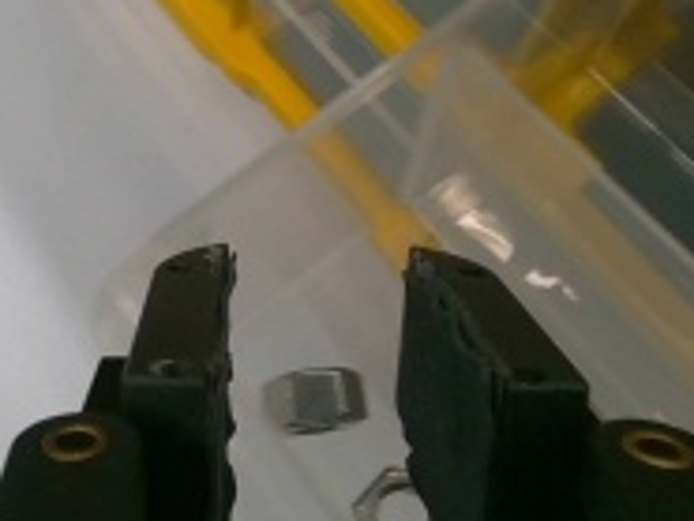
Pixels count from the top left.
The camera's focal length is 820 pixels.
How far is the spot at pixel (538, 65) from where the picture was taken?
About 20.8cm.

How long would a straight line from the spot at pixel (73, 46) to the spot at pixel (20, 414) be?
approx 16.8cm

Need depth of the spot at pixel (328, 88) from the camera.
About 31.4cm.

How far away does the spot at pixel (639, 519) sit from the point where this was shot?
I'd estimate 6.4cm.

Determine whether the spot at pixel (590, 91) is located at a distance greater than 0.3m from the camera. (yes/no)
no

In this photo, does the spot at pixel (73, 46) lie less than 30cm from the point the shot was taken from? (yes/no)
no

